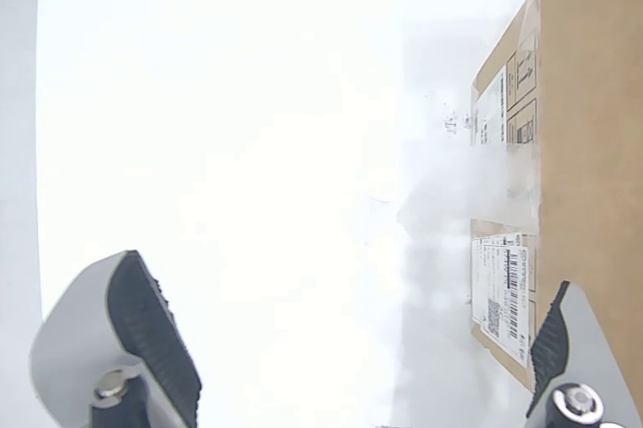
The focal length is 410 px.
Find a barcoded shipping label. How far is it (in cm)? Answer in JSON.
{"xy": [501, 260], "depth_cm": 29.5}
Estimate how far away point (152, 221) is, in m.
0.391
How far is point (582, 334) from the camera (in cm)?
9.8
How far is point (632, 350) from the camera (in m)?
0.159
